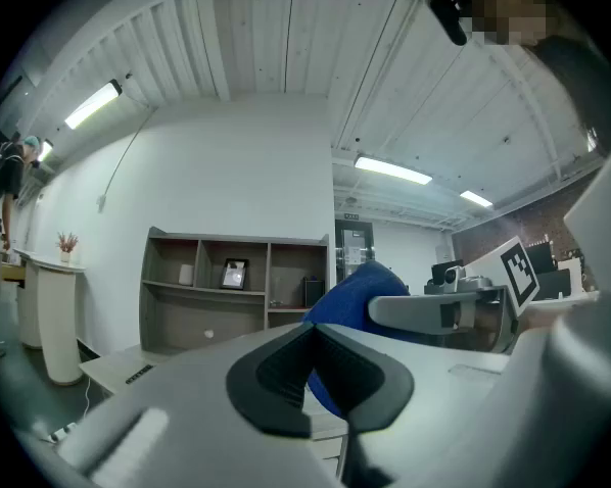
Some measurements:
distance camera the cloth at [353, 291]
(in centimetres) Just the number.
14
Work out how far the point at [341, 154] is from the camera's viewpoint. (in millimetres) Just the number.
2064
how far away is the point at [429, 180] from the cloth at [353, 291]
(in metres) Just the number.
2.61
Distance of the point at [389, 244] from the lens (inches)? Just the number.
150
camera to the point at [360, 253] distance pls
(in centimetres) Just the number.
371
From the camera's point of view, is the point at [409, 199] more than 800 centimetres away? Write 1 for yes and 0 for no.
0
